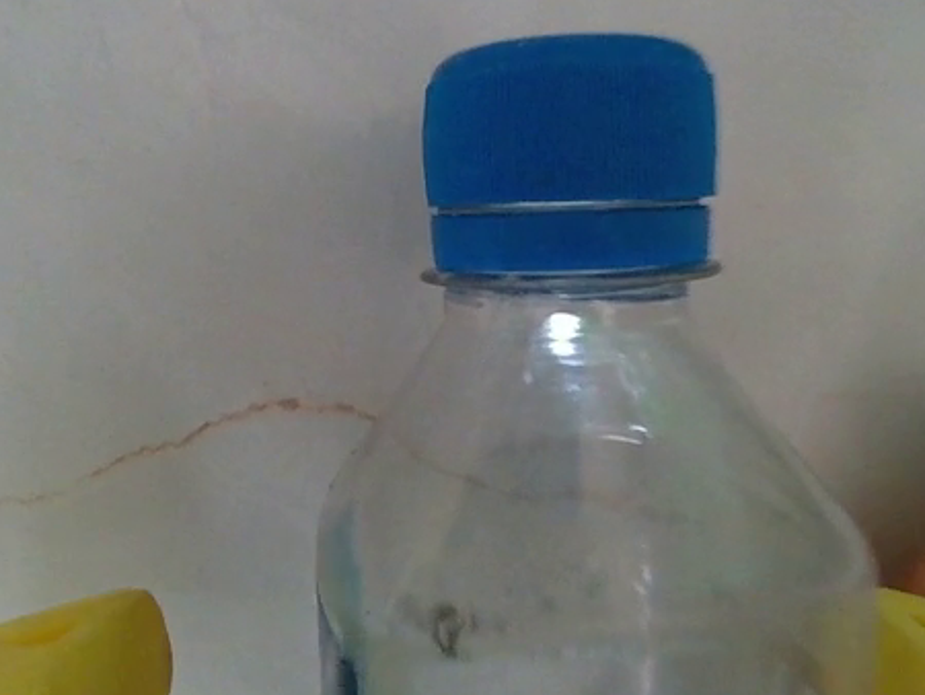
Relative to the camera, the blue cap sits at a depth of 7.4 centimetres.
Relative to where the gripper currently aims, the blue cap lies 0.6 centimetres right and 5.5 centimetres up.
